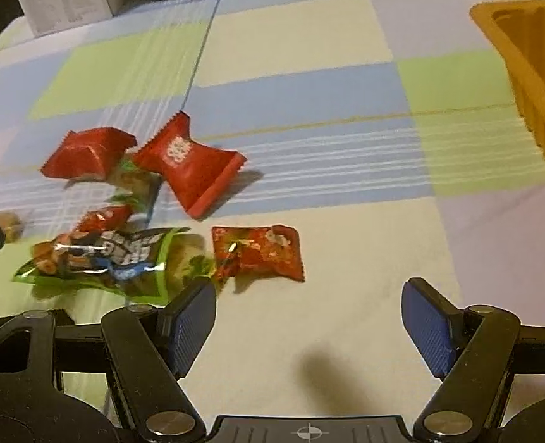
Find which of the spot at (141, 316) and the spot at (126, 180) lies farther from the camera.
(1) the spot at (141, 316)
(2) the spot at (126, 180)
Answer:
2
Given the spot at (514, 123) and the spot at (516, 277), return the one closer to the camera.
(1) the spot at (516, 277)
(2) the spot at (514, 123)
Answer:
1
camera to the spot at (14, 174) distance pls
(1) 3.1 inches
(2) 6.6 inches
(3) 14.1 inches
(4) 1.4 inches
Answer:
3
Along the viewing direction, how far away is the spot at (66, 154)?
(1) 12.5 inches
(2) 24.3 inches
(3) 6.5 inches
Answer:
1
I'm checking: the spot at (254, 126) further than 17 inches from the camera?
(1) No
(2) Yes
Answer:
1
Taking depth into account, what's the distance between the spot at (516, 277) and the spot at (141, 316)?
(1) 12.2 inches
(2) 6.9 inches
Answer:
2
